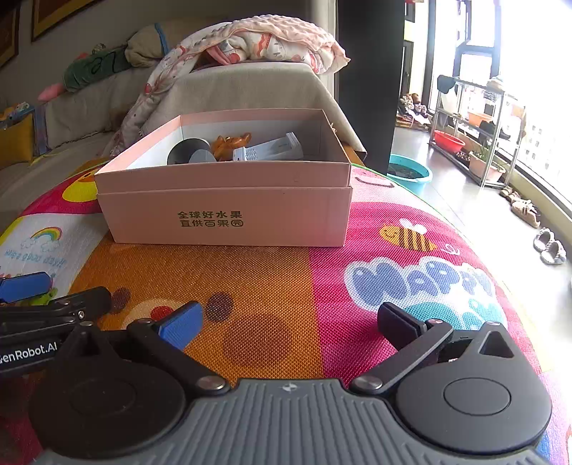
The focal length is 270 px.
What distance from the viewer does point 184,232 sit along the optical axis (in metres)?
0.194

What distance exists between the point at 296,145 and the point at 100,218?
0.757ft

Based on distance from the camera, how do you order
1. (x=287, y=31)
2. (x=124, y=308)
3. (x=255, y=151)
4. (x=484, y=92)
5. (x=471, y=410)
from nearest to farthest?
(x=471, y=410) → (x=124, y=308) → (x=255, y=151) → (x=287, y=31) → (x=484, y=92)

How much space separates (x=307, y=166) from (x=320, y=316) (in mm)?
93

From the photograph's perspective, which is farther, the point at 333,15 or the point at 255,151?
the point at 333,15

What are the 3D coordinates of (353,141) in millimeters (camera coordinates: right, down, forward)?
(112, -172, 431)

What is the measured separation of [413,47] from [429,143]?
1593mm

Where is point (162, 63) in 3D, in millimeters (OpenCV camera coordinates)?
(-275, -386, 434)

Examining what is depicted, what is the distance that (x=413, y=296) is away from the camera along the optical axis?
16.2cm

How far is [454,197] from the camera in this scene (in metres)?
1.466

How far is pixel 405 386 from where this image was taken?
0.166 ft

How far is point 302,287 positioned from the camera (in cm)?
17.3

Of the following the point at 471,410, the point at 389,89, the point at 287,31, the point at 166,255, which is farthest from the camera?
the point at 389,89

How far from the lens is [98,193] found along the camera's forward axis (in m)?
0.174

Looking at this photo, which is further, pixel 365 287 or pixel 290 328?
pixel 365 287

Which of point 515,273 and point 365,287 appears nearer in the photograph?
point 365,287

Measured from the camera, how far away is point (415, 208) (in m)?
0.259

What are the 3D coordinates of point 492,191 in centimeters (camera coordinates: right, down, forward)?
(156.1, -38.5, 158.2)

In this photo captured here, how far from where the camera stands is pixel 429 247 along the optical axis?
0.205 meters

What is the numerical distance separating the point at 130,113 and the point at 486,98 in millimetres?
2594

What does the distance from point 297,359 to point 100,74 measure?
1.321 m

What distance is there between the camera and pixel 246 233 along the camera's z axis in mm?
195

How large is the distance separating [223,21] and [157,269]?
45.02 inches
